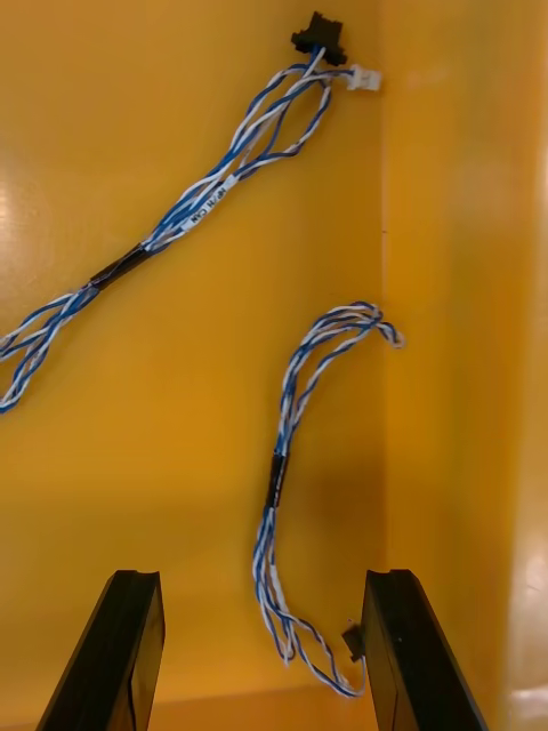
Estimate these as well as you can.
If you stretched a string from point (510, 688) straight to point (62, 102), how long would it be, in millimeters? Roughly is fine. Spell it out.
One hundred eighty-five millimetres
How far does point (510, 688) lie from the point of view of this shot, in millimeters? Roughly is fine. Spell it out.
One hundred millimetres
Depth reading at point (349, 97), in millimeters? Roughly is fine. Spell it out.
One hundred twenty-nine millimetres
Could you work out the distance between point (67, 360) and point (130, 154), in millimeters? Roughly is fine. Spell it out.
Sixty-five millimetres
